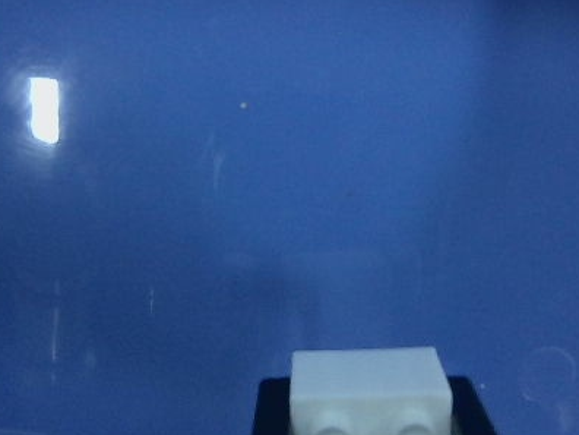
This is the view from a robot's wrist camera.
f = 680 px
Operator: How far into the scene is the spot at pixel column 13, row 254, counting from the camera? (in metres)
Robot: 0.173 m
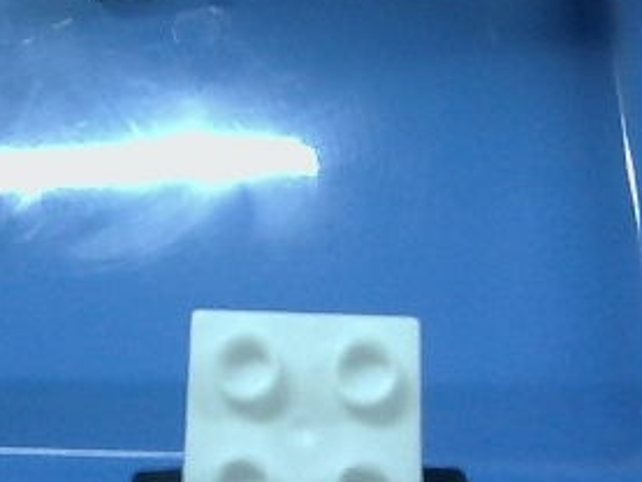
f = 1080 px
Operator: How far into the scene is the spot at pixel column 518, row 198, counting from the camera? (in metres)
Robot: 0.271 m
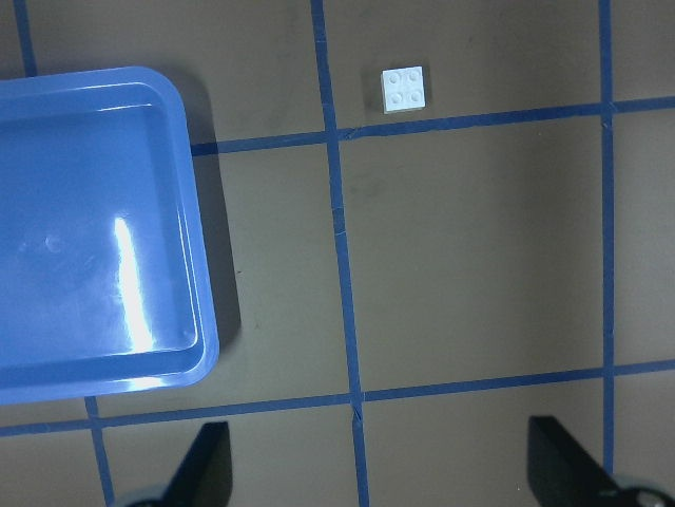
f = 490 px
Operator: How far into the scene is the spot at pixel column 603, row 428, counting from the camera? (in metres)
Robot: 0.472 m
